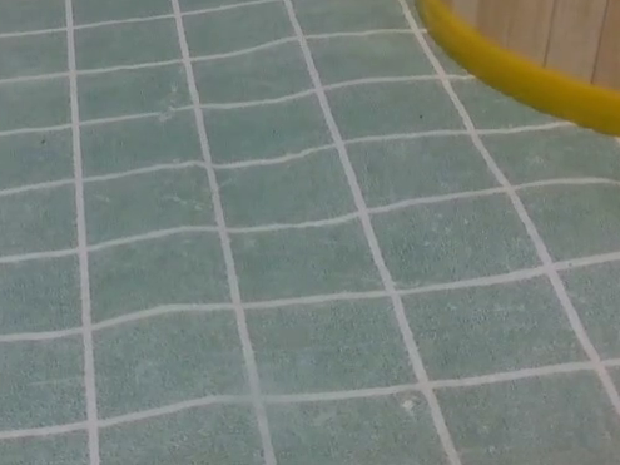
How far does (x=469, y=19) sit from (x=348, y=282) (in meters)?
0.139

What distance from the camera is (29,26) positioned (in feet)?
1.612

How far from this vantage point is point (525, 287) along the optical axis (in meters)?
0.354

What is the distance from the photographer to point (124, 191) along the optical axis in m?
0.394

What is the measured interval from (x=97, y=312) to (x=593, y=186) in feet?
0.556

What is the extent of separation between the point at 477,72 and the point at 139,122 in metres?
0.130

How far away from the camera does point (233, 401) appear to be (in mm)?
315

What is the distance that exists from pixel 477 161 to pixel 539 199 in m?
0.029

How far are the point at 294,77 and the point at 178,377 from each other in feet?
0.556

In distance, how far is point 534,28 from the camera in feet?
1.375

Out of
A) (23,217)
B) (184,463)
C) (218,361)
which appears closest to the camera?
(184,463)

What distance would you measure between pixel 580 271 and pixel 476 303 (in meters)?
0.035

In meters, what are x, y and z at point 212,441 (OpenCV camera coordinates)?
(-0.026, 0.057, 0.303)

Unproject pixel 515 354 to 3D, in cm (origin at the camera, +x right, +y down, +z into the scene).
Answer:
(5.8, 3.5, 33.1)

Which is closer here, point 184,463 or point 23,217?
point 184,463

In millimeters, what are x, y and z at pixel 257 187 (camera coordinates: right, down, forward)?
(-18, -16, 396)

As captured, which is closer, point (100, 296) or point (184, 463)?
point (184, 463)

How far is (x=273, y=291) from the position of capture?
0.352m

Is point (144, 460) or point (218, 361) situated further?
point (218, 361)

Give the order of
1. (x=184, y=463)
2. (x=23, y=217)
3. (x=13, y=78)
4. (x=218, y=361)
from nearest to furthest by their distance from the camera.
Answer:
1. (x=184, y=463)
2. (x=218, y=361)
3. (x=23, y=217)
4. (x=13, y=78)

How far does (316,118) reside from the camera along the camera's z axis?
1.411 ft

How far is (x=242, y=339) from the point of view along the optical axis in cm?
33.5

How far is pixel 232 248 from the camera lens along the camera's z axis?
1.209ft
